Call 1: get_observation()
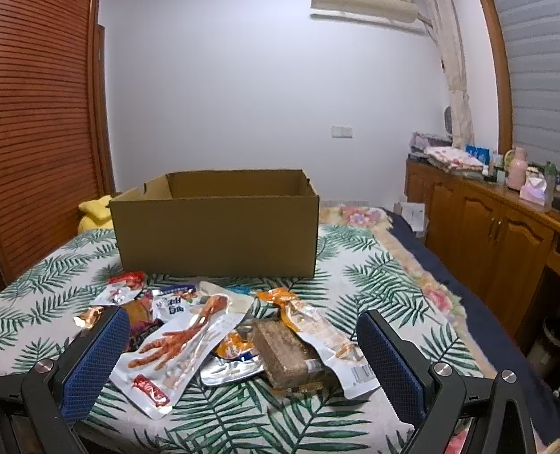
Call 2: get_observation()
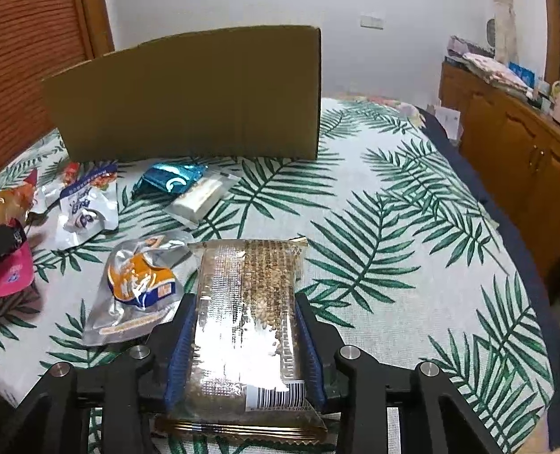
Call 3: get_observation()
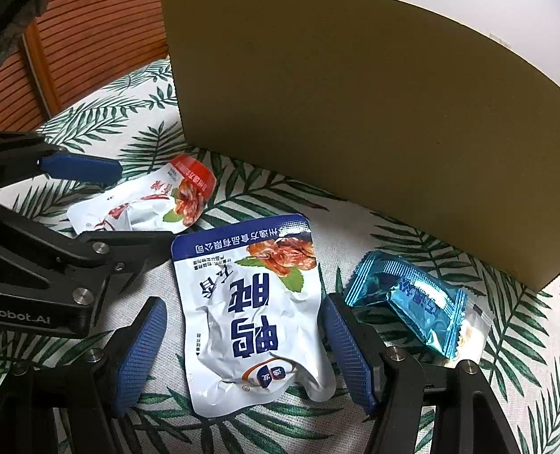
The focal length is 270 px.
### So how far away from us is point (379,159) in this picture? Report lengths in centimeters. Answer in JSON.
{"result_cm": 14.1}

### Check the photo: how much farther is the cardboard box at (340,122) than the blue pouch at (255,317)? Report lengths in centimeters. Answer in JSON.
{"result_cm": 3.5}

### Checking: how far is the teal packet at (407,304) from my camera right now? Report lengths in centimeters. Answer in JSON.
{"result_cm": 10.9}

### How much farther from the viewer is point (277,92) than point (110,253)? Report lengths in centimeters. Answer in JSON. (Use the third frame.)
{"result_cm": 4.3}

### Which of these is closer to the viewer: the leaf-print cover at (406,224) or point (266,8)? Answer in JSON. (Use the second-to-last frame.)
{"result": "leaf-print cover at (406,224)"}

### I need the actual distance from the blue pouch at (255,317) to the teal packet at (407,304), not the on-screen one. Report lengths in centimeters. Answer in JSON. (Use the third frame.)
{"result_cm": 6.6}

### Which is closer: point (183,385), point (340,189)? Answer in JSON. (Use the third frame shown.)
{"result": "point (183,385)"}

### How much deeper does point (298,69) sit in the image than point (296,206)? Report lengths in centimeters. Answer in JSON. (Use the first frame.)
{"result_cm": 152.1}

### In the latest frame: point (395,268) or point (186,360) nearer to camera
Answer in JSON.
{"result": "point (186,360)"}

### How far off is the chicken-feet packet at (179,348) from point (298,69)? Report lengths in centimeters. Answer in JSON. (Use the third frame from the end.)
{"result_cm": 213.5}

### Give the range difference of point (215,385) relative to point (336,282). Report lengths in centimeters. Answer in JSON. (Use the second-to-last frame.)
{"result_cm": -7.0}

